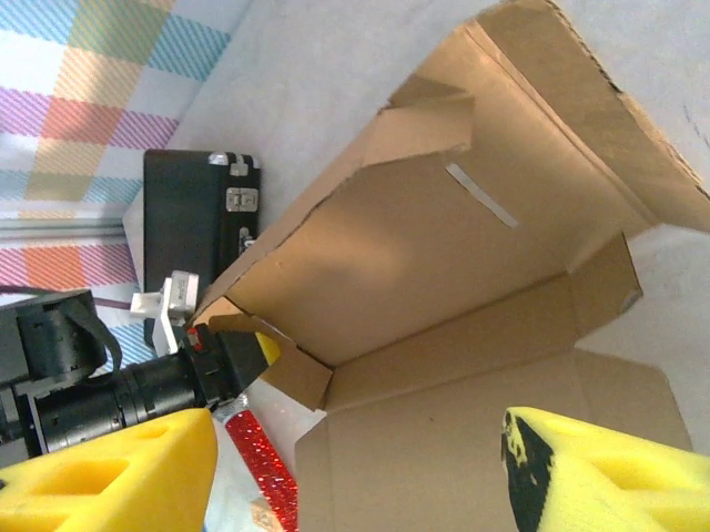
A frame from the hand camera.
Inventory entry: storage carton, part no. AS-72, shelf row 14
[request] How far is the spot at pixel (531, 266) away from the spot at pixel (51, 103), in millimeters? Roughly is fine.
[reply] 614
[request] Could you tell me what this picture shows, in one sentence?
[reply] An open, empty-looking cardboard box lies on a pale surface between two yellow gripper fingers, with a black case, a black robotic arm with a yellow tip, a sparkly red strip and a checked fabric to the left.
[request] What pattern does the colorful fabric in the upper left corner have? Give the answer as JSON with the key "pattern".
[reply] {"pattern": "plaid"}
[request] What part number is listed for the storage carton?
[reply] Part no. AS-72
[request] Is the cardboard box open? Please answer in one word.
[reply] Yes
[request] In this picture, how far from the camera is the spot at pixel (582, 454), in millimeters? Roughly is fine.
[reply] 69
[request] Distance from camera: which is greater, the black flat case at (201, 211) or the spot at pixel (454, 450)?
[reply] black flat case at (201, 211)
